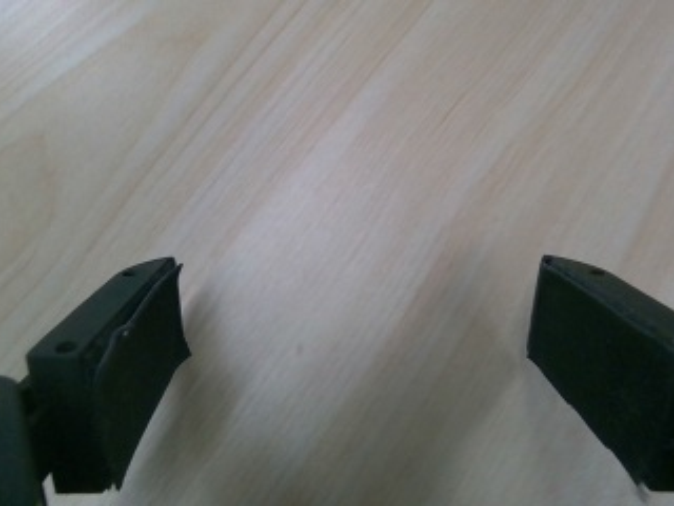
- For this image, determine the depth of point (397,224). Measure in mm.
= 121
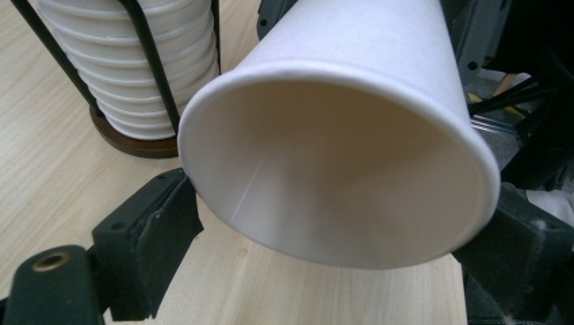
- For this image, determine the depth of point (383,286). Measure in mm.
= 192
